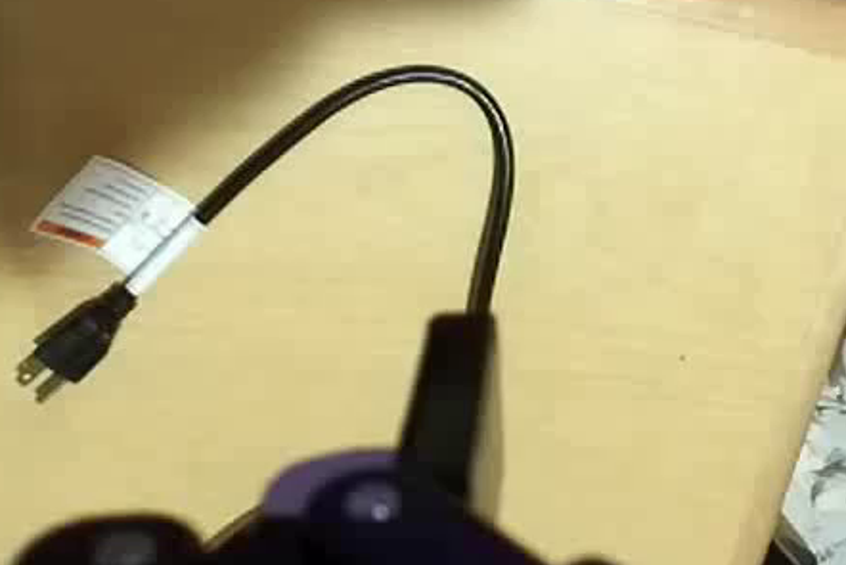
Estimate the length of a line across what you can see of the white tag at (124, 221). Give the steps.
Physical size ≈ 4.9 cm
Opposite edges: (62, 190), (163, 241)
Apparent size = sqrt((163 - 62)^2 + (241 - 190)^2) = 113 px
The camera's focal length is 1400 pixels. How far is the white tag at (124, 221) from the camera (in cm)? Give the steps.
Depth = focal length * physical size / apparent size = 1400 * 4.9 / 113 = 60.7 cm
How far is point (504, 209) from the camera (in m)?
0.656
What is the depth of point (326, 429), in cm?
69.1
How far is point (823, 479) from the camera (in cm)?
111.8
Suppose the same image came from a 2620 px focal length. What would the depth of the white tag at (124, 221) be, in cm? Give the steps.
Depth = focal length * physical size / apparent size = 2620 * 4.9 / 113 = 113.6 cm
